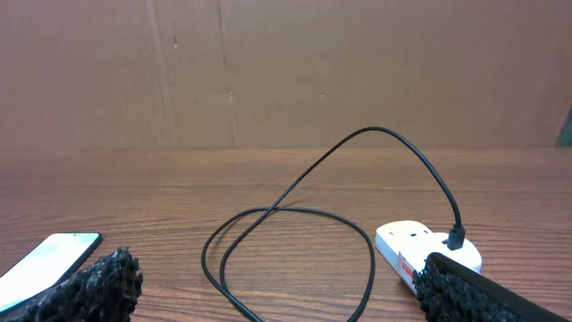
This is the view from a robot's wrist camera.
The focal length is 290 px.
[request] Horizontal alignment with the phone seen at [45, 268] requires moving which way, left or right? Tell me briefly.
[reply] Left!
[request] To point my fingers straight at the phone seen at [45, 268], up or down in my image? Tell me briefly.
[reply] Down, in its own frame.
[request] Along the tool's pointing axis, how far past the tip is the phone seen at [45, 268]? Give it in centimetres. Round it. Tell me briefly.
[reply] Close to 18 cm.
